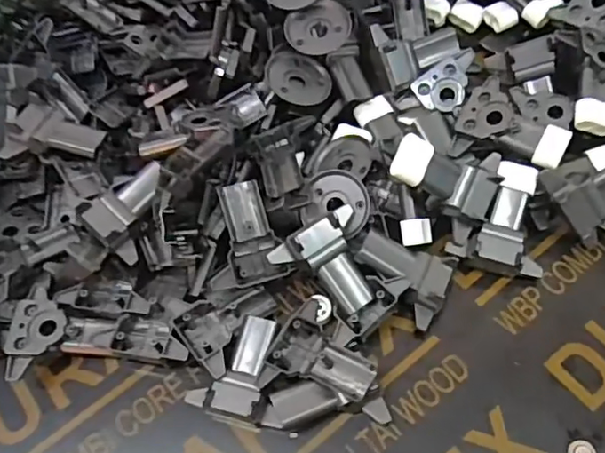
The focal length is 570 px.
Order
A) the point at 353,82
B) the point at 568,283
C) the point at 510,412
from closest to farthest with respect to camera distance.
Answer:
the point at 510,412 < the point at 568,283 < the point at 353,82

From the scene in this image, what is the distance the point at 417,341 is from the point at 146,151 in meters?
0.20

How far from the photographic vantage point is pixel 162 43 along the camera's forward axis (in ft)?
1.40

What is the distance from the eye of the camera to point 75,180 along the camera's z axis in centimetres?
38.5

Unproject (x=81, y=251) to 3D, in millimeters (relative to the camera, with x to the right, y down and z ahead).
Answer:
(-129, 16, 347)

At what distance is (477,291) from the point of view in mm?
339

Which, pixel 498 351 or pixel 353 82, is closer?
pixel 498 351

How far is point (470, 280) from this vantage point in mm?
342

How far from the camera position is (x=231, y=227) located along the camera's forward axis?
34.2 cm

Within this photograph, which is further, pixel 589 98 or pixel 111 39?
pixel 111 39

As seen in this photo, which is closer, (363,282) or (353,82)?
(363,282)

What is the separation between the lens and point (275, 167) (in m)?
0.36

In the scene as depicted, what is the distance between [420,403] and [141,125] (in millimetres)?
247

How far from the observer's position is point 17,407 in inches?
13.35

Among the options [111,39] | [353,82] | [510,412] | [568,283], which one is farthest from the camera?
[111,39]

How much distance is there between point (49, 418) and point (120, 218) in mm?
122

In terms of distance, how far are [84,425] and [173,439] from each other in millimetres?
53

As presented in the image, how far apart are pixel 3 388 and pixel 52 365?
3.0 centimetres

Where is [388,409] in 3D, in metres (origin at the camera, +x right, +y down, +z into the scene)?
(0.048, 0.101, 0.305)

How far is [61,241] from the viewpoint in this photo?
0.39 meters

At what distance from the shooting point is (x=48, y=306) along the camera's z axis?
13.53 inches

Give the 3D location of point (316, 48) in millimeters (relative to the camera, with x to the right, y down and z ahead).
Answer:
(10, -114, 380)

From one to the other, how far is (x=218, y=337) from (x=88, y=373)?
0.08 m
